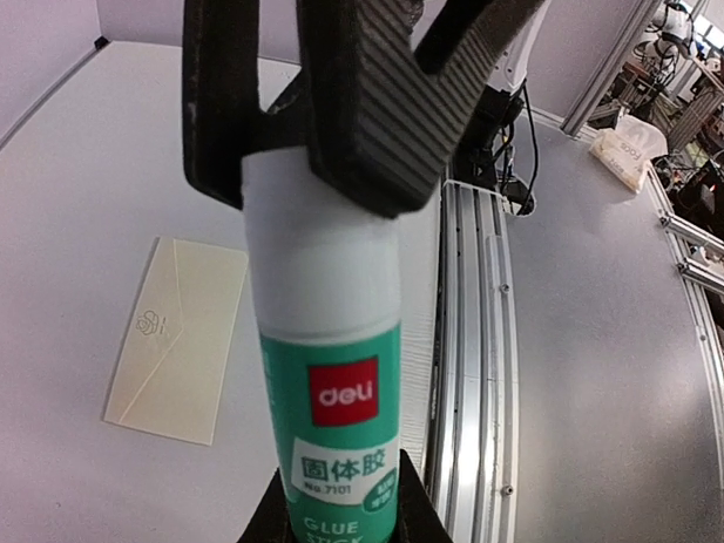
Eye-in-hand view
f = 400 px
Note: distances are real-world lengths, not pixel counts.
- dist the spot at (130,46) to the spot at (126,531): 33 in
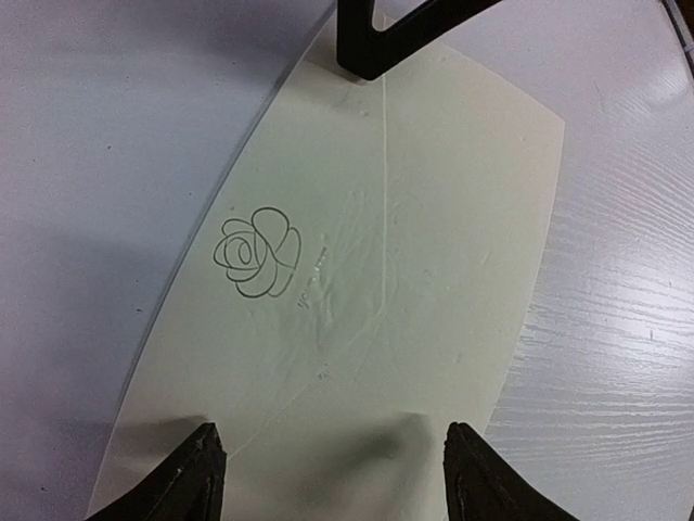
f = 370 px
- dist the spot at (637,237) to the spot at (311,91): 6 in
